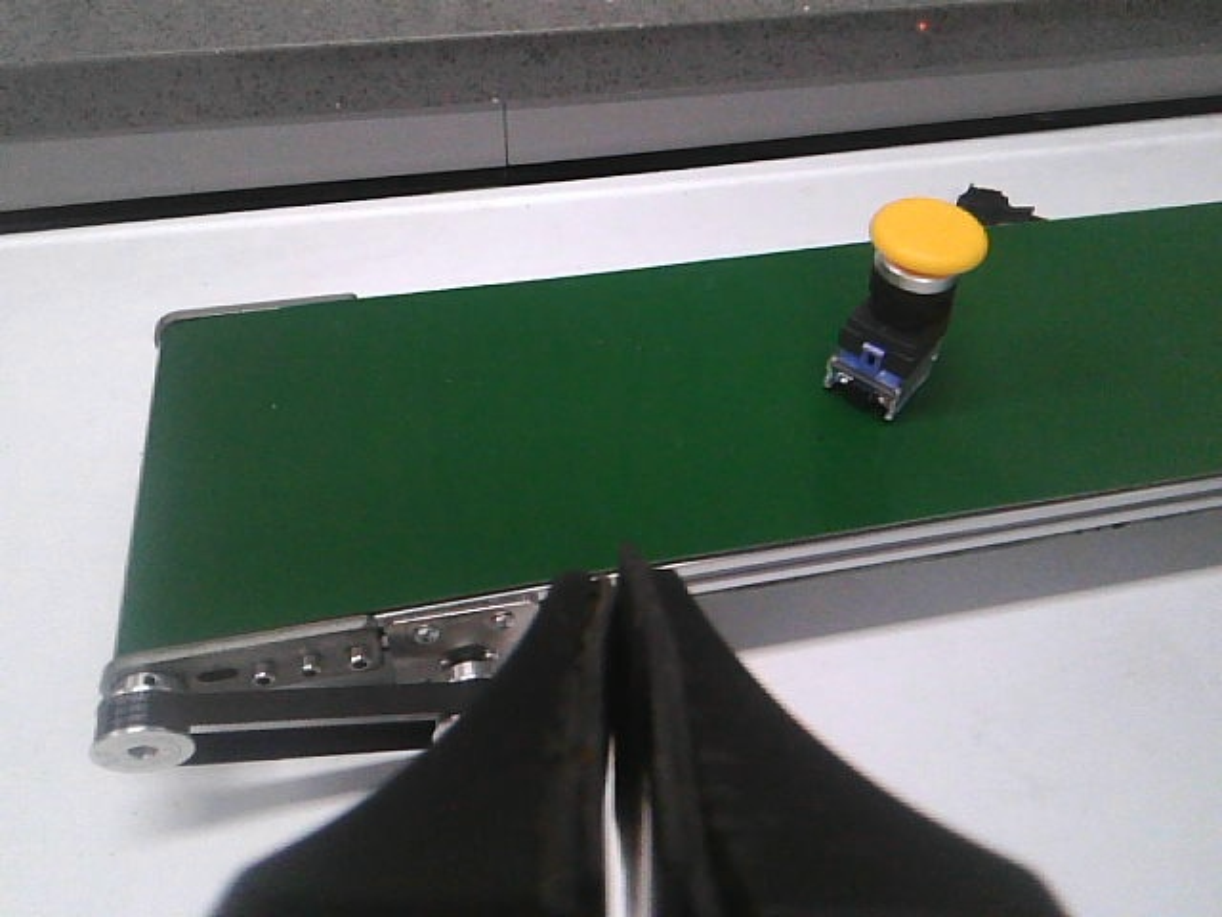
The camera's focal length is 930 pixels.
<question>How wide is the yellow button near column 927, row 237 from the gripper's point of view?
a) 3.6 centimetres b) 7.8 centimetres</question>
<answer>a</answer>
<question>Estimate how far from the lens the yellow button near column 927, row 237 is.
a) 29.8 centimetres b) 58.5 centimetres c) 41.8 centimetres d) 82.1 centimetres</question>
<answer>a</answer>
<question>What's the straight distance from the green conveyor belt near column 426, row 447 over to the yellow button near column 927, row 237?
a) 6.1 centimetres b) 10.6 centimetres c) 3.5 centimetres d) 18.5 centimetres</question>
<answer>d</answer>
